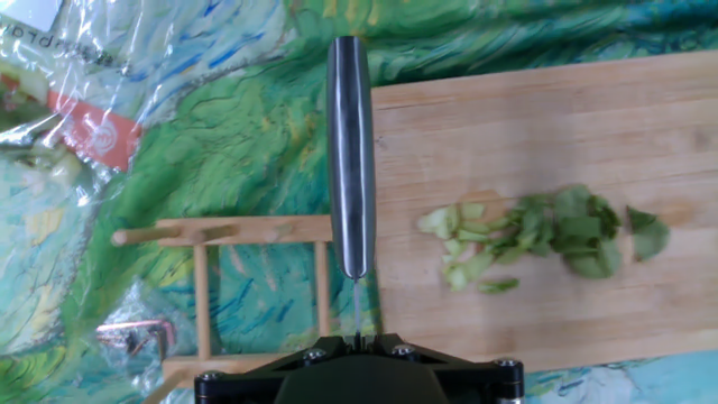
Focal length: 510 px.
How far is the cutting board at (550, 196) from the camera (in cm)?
40.6
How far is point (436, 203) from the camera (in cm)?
39.9
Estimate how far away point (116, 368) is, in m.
0.41
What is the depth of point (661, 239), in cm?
40.6
